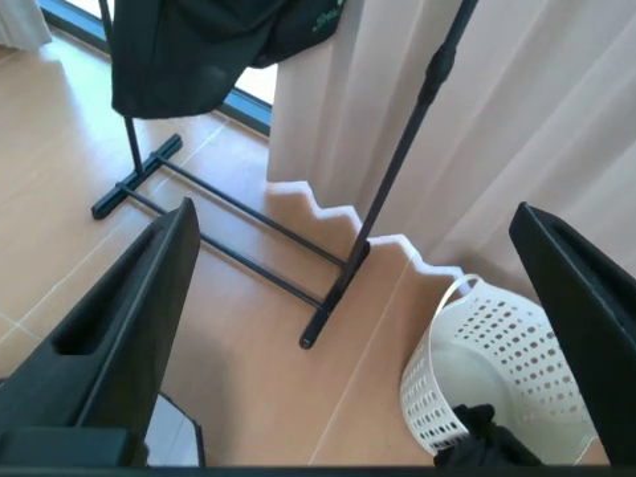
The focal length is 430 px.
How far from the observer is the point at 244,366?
1171 mm

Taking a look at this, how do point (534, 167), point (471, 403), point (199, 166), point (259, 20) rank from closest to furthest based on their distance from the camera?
point (259, 20)
point (534, 167)
point (471, 403)
point (199, 166)

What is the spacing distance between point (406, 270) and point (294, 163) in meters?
0.50

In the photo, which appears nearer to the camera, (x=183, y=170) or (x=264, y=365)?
(x=264, y=365)

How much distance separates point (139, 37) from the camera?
2.033 feet

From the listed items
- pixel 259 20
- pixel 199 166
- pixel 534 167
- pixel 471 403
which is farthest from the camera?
pixel 199 166

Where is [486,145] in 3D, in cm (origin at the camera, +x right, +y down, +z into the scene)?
(39.8, -21.9, 100.1)

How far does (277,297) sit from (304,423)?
360mm

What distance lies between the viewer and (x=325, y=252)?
4.494 feet

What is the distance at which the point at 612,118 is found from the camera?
32.07 inches

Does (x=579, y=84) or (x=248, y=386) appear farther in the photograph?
(x=248, y=386)

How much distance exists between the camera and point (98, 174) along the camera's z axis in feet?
4.62

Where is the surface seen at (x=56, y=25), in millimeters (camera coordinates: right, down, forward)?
(-1046, -851, 1716)

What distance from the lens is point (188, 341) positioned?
118.1cm

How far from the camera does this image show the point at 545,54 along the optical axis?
31.30 inches

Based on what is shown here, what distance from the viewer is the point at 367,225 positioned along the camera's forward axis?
98.7cm

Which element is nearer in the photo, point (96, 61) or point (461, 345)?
point (461, 345)

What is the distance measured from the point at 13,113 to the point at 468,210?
5.028 feet

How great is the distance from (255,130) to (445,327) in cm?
98.7

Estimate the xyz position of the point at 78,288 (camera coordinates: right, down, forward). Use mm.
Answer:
(-666, 139, 1201)

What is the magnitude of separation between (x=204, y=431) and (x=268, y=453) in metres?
0.17

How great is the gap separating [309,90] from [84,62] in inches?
41.62

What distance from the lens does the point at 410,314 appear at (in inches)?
52.26
